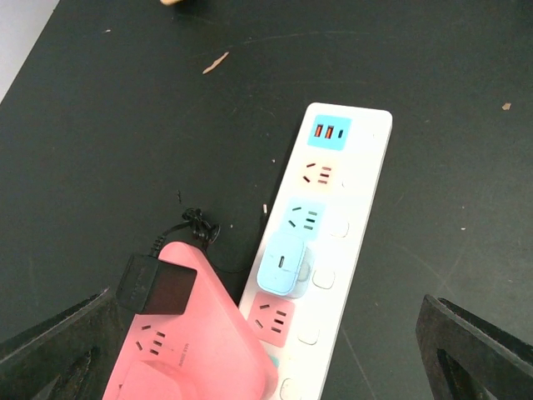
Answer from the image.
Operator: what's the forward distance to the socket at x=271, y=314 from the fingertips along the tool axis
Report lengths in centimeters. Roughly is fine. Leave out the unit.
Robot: 12
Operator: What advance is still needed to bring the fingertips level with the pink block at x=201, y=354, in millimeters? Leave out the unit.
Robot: 84
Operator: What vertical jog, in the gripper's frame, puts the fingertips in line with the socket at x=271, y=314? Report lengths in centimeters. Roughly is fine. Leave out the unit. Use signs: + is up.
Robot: -11
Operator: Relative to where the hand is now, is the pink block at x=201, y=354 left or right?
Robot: left
